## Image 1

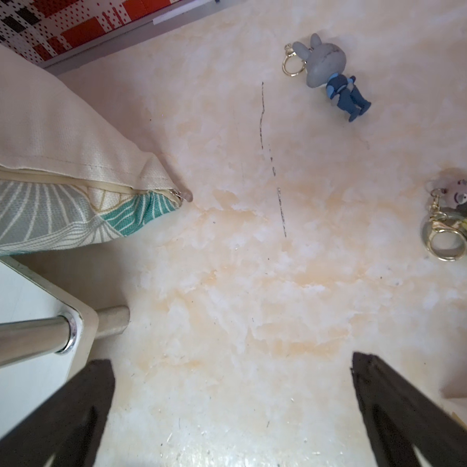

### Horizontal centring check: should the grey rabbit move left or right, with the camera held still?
left

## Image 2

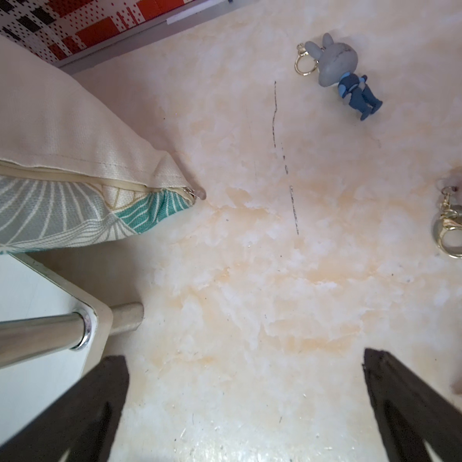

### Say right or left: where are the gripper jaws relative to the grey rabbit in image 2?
left

